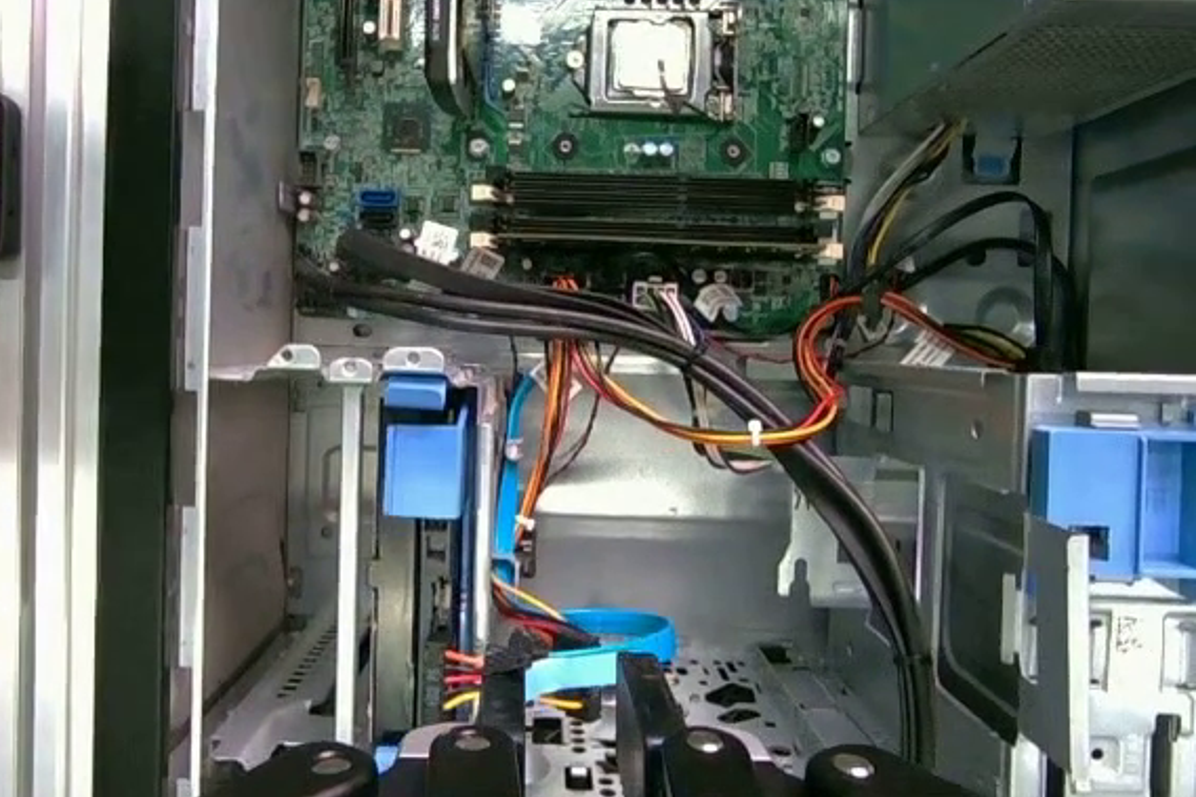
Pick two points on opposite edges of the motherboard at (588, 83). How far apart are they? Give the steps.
Real size ~ 24.5 cm
Endpoints: (300, 76), (844, 90)
Apparent size = sqrt((844 - 300)**2 + (90 - 76)**2) = 544 px
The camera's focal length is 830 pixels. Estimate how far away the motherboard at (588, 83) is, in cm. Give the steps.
Depth = focal length * real size / apparent size = 830 * 24.5 / 544 = 37.4 cm
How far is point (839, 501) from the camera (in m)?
0.28
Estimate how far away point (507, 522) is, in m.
0.31
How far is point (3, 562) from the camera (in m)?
0.40
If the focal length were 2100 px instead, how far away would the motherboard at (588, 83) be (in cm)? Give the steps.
Depth = focal length * real size / apparent size = 2100 * 24.5 / 544 = 94.6 cm
